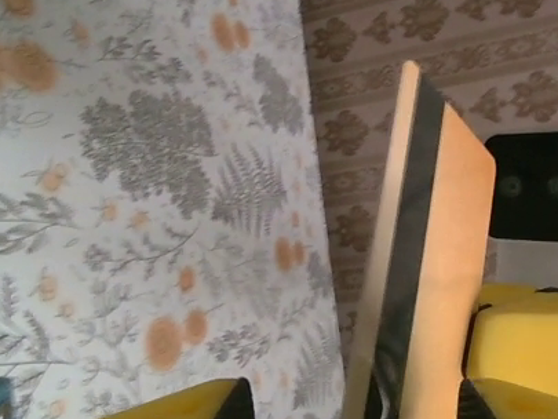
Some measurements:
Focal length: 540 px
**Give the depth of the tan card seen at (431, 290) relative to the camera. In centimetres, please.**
~10.1 centimetres

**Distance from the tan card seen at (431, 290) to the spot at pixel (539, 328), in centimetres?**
~3.4 centimetres

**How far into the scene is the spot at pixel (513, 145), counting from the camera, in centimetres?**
~19.6 centimetres

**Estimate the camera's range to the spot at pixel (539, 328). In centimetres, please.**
~11.4 centimetres

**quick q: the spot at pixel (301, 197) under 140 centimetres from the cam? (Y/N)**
Y

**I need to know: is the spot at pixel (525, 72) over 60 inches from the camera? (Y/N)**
N

